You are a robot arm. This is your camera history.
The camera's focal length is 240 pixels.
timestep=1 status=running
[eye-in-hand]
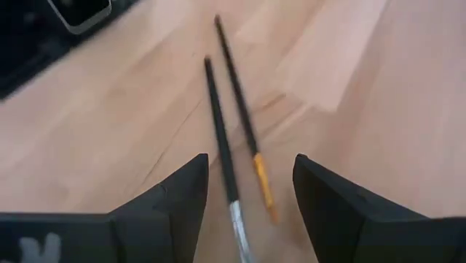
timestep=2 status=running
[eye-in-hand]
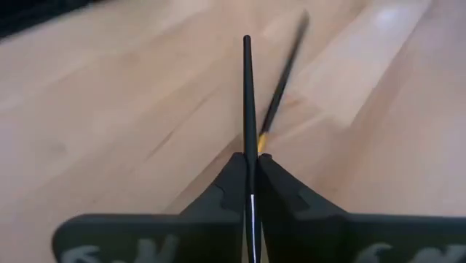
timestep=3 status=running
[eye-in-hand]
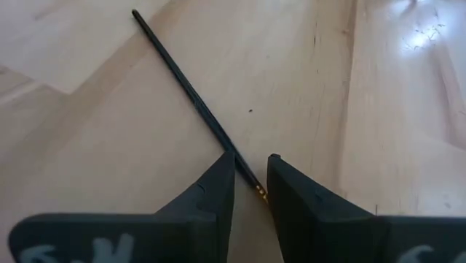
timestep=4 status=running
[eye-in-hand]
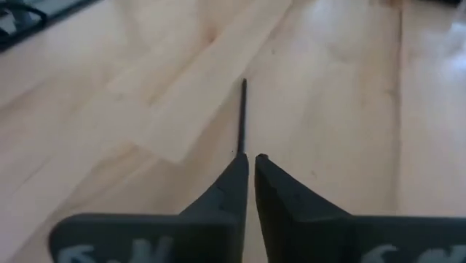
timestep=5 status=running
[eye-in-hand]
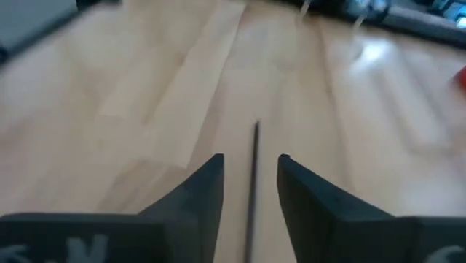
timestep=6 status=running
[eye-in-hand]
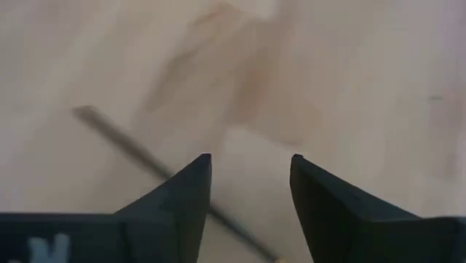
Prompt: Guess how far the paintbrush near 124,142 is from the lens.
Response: Approximately 12.7cm

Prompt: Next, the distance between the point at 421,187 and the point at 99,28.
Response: Approximately 21.7cm

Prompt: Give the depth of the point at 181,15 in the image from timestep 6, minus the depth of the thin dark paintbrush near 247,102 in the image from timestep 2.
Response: 3.1cm

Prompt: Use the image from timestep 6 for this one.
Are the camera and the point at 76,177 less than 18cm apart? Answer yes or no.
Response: Yes

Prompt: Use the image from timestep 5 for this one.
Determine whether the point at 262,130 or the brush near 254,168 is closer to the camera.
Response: The brush near 254,168

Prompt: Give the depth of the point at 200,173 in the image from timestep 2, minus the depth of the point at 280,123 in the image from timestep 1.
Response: -2.3cm

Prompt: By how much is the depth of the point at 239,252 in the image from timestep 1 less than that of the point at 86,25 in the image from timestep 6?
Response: 4.5cm

